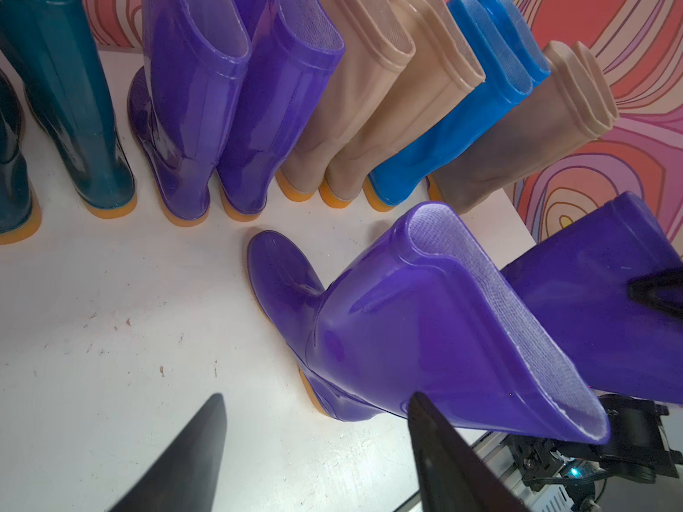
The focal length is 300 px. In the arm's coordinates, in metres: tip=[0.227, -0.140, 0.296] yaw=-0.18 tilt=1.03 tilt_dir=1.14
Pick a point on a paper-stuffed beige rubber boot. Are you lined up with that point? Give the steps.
Paper-stuffed beige rubber boot: pixel (378, 42)
Spot straight below the gripper: (219, 416)
Offset right in the image ≈ 0.063 m
Offset up in the image ≈ 0.264 m
Image right, in the arm's axes = (cos(yaw), sin(yaw)) = (cos(-0.18), sin(-0.18)) = (0.984, -0.179)
Image up, in the arm's axes = (-sin(yaw), cos(yaw)) = (0.179, 0.984)
Move = offset right × image right + offset up × image up = 0.063 × (0.984, -0.179) + 0.264 × (0.179, 0.984) = (0.109, 0.248) m
New position = tip + move = (0.227, -0.140) + (0.109, 0.248) = (0.336, 0.108) m
Distance to move = √(0.109² + 0.248²) = 0.271 m
Lined up (within 0.02 m)? 0.271 ≥ 0.02, so no
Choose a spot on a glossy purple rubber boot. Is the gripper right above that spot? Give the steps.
Glossy purple rubber boot: pixel (419, 322)
Spot straight below the gripper: (219, 416)
Offset right in the image ≈ 0.095 m
Offset up in the image ≈ 0.050 m
Image right, in the arm's axes = (cos(yaw), sin(yaw)) = (cos(-0.18), sin(-0.18)) = (0.984, -0.179)
Image up, in the arm's axes = (-sin(yaw), cos(yaw)) = (0.179, 0.984)
Move = offset right × image right + offset up × image up = 0.095 × (0.984, -0.179) + 0.050 × (0.179, 0.984) = (0.102, 0.032) m
New position = tip + move = (0.227, -0.140) + (0.102, 0.032) = (0.329, -0.108) m
Distance to move = √(0.102² + 0.032²) = 0.107 m
Lined up (within 0.02 m)? 0.107 ≥ 0.02, so no
